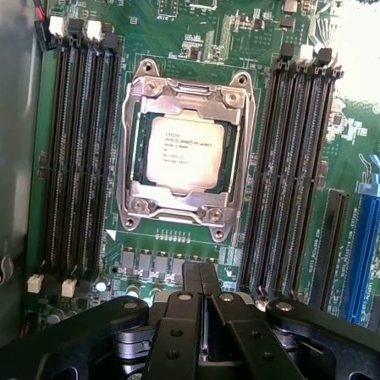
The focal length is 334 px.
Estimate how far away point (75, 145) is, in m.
0.20
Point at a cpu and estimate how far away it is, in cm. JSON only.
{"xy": [185, 152], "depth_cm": 19.4}
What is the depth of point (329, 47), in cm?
17.6
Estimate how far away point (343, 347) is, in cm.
8.5
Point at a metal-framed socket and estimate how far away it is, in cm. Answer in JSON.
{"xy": [140, 101], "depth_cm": 19.3}
